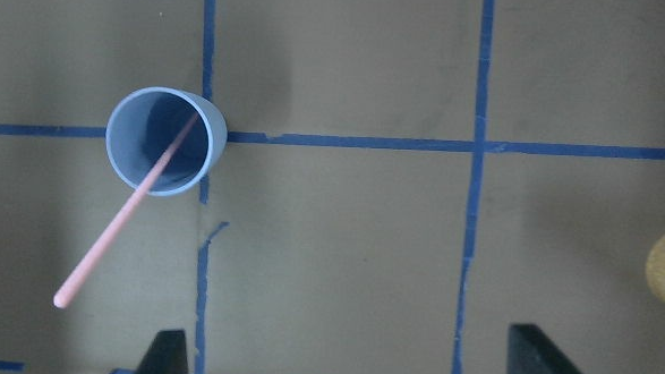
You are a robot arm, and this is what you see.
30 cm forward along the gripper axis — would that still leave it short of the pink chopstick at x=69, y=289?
No.
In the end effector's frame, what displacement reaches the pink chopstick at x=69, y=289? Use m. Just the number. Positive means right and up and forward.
(-0.147, -0.034, 0.136)
